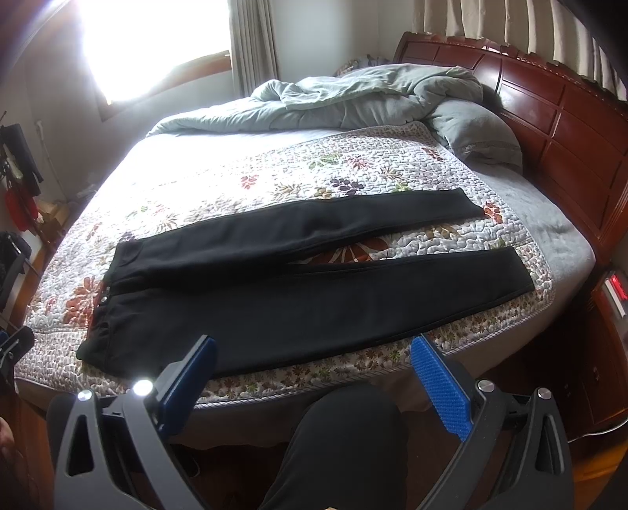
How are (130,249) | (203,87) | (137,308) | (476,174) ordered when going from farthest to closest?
(203,87) → (476,174) → (130,249) → (137,308)

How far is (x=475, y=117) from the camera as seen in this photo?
58.4cm

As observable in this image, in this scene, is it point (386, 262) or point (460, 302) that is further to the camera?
point (386, 262)

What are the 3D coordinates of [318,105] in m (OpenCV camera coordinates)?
(0.020, -0.672, 0.841)

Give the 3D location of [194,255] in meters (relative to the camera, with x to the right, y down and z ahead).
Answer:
(-0.234, -0.024, 0.434)

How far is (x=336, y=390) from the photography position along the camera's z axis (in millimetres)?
289

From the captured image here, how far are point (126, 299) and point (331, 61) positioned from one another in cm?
227.0

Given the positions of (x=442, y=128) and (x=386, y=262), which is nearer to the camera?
(x=386, y=262)

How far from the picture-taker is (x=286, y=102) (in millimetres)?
905

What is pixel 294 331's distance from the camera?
0.330 metres

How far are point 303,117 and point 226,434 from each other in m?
1.105

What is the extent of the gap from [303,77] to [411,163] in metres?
1.674

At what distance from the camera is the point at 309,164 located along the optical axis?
67.2 centimetres

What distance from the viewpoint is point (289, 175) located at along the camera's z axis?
0.634 m

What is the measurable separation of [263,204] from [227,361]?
0.366 m

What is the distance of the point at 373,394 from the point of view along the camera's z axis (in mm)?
261

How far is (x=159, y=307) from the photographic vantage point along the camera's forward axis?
1.170 feet
